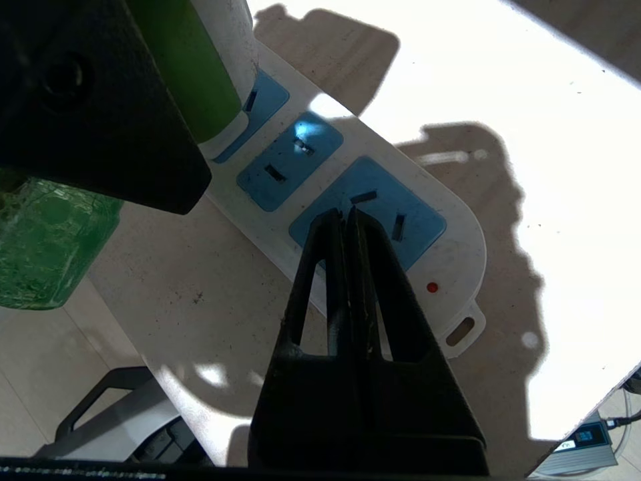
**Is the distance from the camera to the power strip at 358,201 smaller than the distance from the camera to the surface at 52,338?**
Yes

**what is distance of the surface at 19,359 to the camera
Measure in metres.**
1.004 m

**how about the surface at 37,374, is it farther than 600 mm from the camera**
Yes

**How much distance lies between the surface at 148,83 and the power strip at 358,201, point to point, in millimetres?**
73 mm

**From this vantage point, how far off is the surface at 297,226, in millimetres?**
131 mm

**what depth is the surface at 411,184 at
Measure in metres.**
0.131 m

